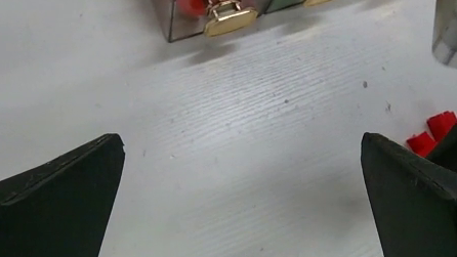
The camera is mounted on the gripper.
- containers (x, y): 193,24
